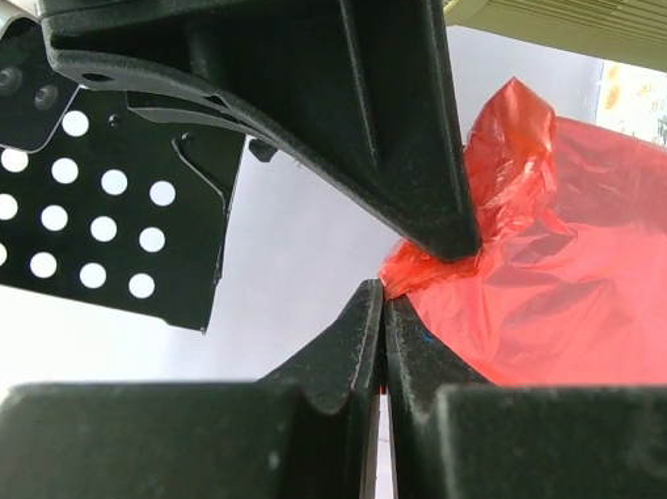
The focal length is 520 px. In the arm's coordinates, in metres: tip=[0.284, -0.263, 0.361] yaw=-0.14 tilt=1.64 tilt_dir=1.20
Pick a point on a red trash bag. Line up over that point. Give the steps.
Red trash bag: at (581, 297)
Going straight down, the gripper lands at: (450, 306)
Offset right in the picture: about 0.003 m
Offset up in the picture: about 0.015 m
Picture right, in the arm's axes = (cos(yaw), sin(yaw)) = (cos(-0.14), sin(-0.14)) = (0.990, -0.140)
Picture up, in the arm's axes = (-sin(yaw), cos(yaw)) = (0.140, 0.990)
Move = offset right * picture right + offset up * picture up = 0.003 * (0.990, -0.140) + 0.015 * (0.140, 0.990) = (0.005, 0.014) m
Target = tip + move = (0.284, -0.263) + (0.005, 0.014) = (0.289, -0.249) m
Length of the move = sqrt(0.005^2 + 0.014^2) = 0.015 m
Lined up before the move (within 0.02 m)? 0.015 < 0.02, so yes
